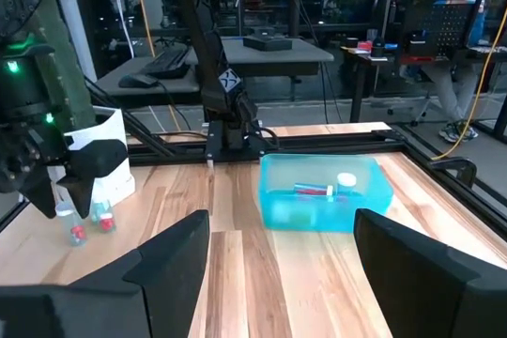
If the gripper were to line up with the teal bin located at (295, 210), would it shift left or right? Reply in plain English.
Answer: The teal bin located at (295, 210) is positioned to the gripper's right.
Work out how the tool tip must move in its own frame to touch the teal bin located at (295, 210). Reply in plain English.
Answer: Using the gripper's own axes, the move from the fingertips to the teal bin located at (295, 210) is 0.041 m right, 0.144 m down and 0.274 m forward.
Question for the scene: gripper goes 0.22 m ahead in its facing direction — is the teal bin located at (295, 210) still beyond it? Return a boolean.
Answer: true
